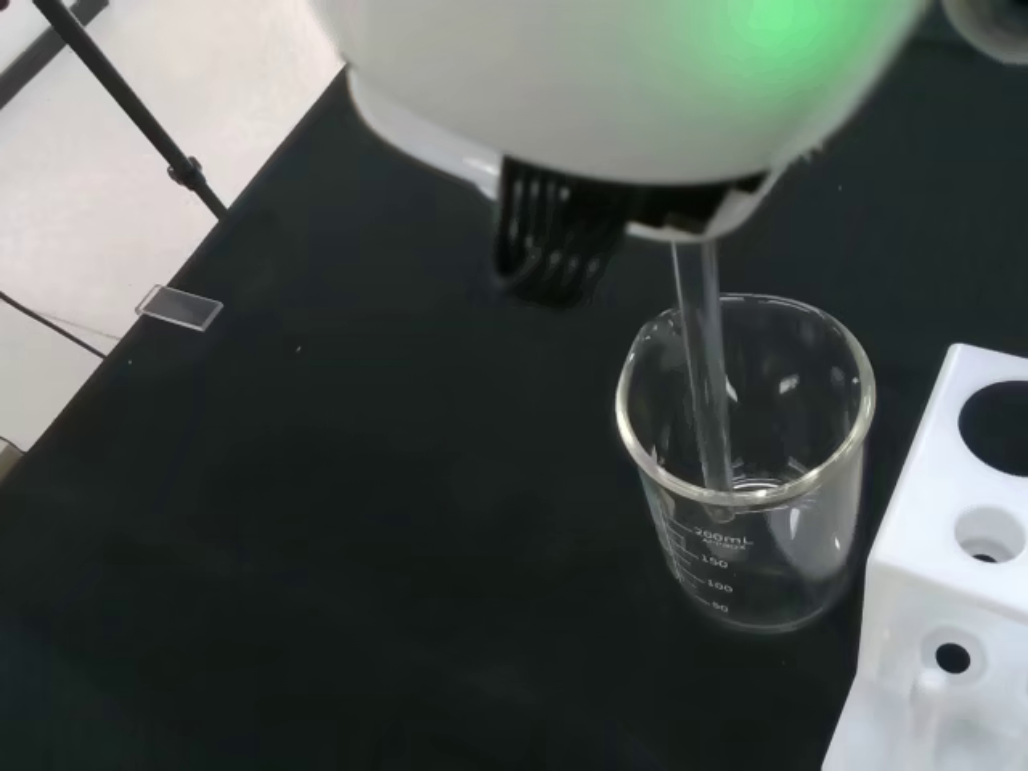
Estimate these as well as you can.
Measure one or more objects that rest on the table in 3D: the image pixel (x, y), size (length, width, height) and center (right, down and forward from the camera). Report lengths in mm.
1. clear glass beaker: [771, 553], [67, 65, 98], [72, 29, 301] mm

